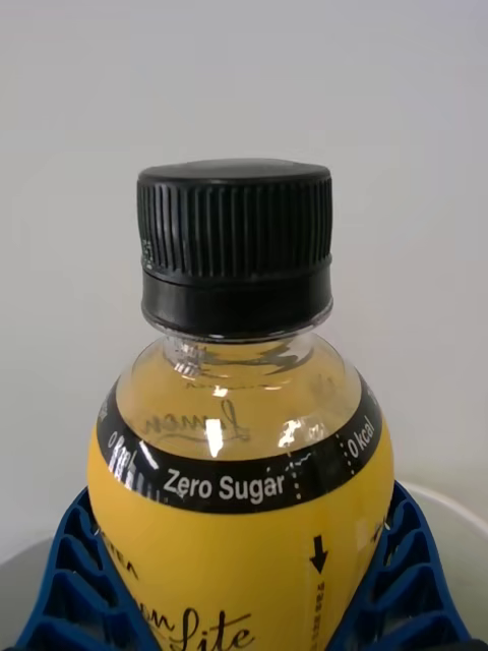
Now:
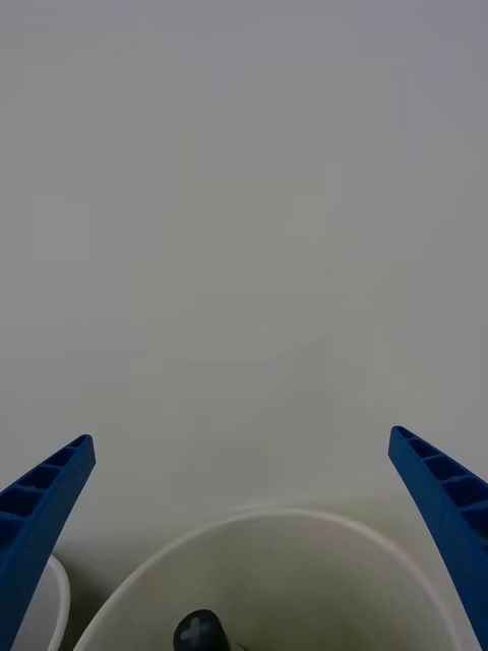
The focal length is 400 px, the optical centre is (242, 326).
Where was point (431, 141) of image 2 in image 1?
out of view
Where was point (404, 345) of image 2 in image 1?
[471, 320]
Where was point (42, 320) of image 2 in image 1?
[114, 316]
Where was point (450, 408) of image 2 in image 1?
out of view
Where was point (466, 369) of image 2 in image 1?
out of view
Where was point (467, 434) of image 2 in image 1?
out of view
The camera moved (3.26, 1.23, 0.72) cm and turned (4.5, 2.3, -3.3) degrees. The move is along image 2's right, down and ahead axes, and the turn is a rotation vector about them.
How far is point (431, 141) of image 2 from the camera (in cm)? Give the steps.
In image 1: out of view, so can't triangulate
Depth ≈ 22.4 cm
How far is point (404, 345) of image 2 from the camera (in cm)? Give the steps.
In image 1: (471, 320)
Lens distortion: small
With the camera's turn undone = (471, 320) rotated by (-4.5, -2.3, 3.3) degrees = (450, 364)
Disparity in x = 450 - 404 = 46 px
Pixels from centre = 450 - 242 = 208 px
Depth = (focal length * move right - pixels from centre * move ahead) / disparity = (400 * 3.26 - 208 * 0.72) / 46 = (1304 - 149.76) / 46 = 1154.24 / 46 = 25.1 cm
